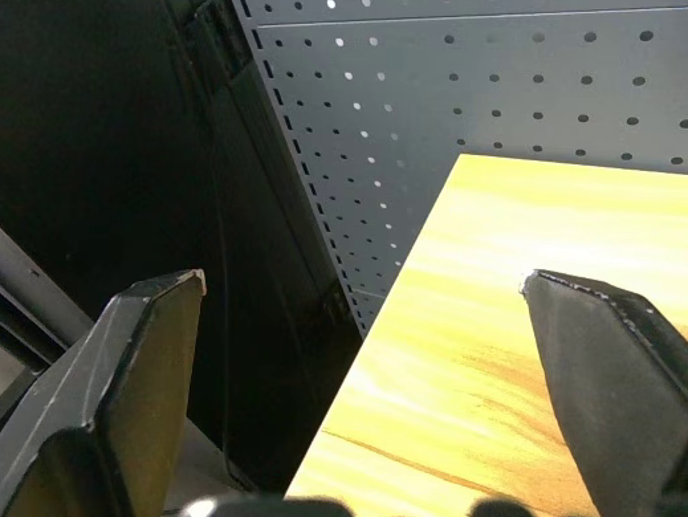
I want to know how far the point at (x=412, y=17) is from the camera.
Around 34.0 cm
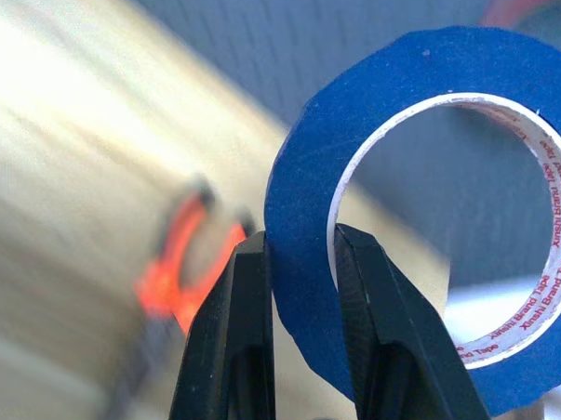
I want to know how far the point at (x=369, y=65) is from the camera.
Around 9.9 cm
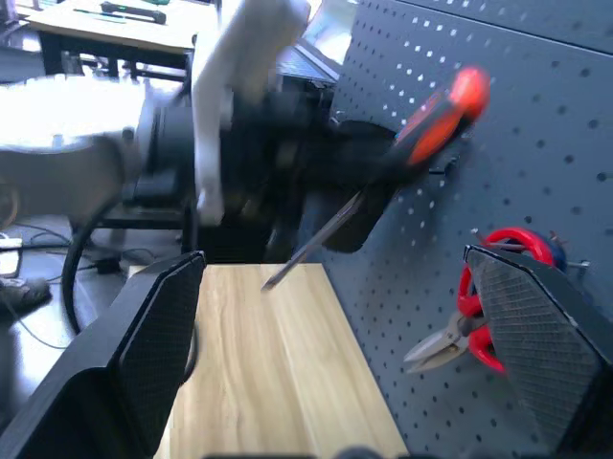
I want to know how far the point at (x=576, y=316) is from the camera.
Around 6.7 cm
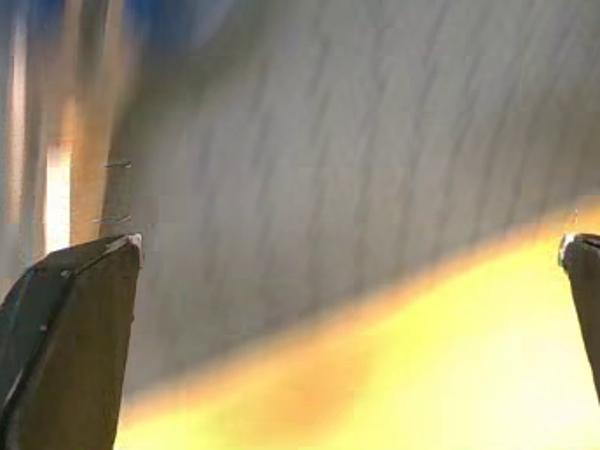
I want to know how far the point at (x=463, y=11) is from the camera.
Around 25.6 cm
